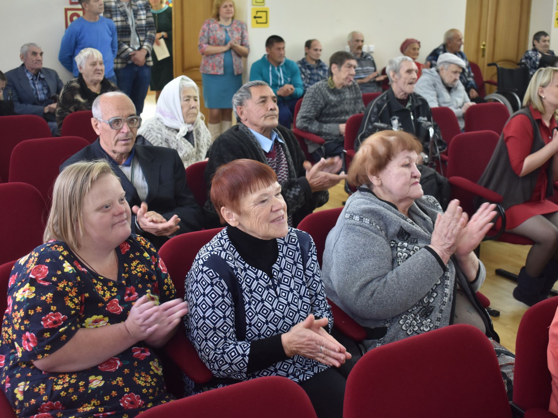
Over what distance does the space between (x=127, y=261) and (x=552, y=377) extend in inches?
47.1

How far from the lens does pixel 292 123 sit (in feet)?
20.8

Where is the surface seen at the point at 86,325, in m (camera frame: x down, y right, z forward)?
(0.32, -0.52, 1.55)

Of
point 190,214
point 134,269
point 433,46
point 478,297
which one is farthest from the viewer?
point 433,46

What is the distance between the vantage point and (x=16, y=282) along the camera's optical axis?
4.83 feet

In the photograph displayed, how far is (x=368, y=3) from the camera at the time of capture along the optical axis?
718 cm

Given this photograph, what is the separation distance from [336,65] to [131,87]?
2.58 m

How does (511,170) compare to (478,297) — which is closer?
(478,297)

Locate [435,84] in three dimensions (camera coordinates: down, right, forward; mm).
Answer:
(-1186, 1493, 5391)

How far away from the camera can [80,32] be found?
18.2 feet

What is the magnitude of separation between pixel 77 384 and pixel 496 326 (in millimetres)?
2282

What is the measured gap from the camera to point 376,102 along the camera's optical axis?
4.07m

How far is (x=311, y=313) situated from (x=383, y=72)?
19.2 feet

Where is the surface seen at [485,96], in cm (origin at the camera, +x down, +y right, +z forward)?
(-151, 277, 757)

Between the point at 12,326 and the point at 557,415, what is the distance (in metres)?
1.39

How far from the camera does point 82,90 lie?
4.54m

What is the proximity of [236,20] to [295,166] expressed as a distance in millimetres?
4040

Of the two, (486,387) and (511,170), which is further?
(511,170)

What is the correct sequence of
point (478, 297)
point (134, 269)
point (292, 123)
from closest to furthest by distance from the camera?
point (134, 269), point (478, 297), point (292, 123)

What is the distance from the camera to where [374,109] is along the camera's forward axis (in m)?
4.03

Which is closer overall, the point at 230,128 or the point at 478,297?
the point at 478,297

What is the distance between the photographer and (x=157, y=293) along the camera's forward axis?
1.76 m

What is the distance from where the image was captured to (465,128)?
15.4 feet
